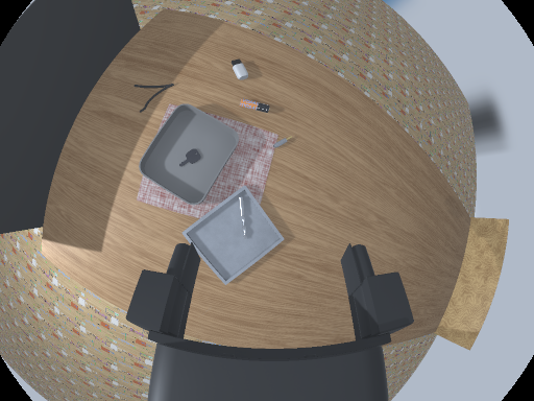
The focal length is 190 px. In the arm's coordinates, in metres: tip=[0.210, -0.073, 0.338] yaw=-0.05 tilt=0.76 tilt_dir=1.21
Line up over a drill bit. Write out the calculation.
Drill bit: pixel (242, 216)
Where the gripper would land, going straight down: (234, 218)
Error right in the picture ~ 0.016 m
Error up in the picture ~ 0.005 m
Picture right, in the arm's axes = (cos(yaw), sin(yaw)) = (cos(-0.05), sin(-0.05)) = (0.999, -0.050)
Picture up, in the arm's axes = (-sin(yaw), cos(yaw)) = (0.050, 0.999)
Move = error right * picture right + error up * picture up = 0.016 * (0.999, -0.050) + 0.005 * (0.050, 0.999) = (0.016, 0.004) m
Target = tip + move = (0.210, -0.073) + (0.016, 0.004) = (0.226, -0.069) m
Distance to move = sqrt(0.016**2 + 0.004**2) = 0.016 m
Lined up already (within 0.02 m)? 0.016 < 0.02, so yes
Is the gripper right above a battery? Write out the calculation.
Battery: pixel (255, 105)
Where the gripper would land, going straight down: (234, 218)
Error right in the picture ~ 0.037 m
Error up in the picture ~ 0.241 m
Picture right, in the arm's axes = (cos(yaw), sin(yaw)) = (cos(-0.05), sin(-0.05)) = (0.999, -0.050)
Picture up, in the arm's axes = (-sin(yaw), cos(yaw)) = (0.050, 0.999)
Move = error right * picture right + error up * picture up = 0.037 * (0.999, -0.050) + 0.241 * (0.050, 0.999) = (0.049, 0.239) m
Target = tip + move = (0.210, -0.073) + (0.049, 0.239) = (0.259, 0.166) m
Distance to move = sqrt(0.049**2 + 0.239**2) = 0.244 m
Lined up (within 0.02 m)? 0.244 >= 0.02, so no
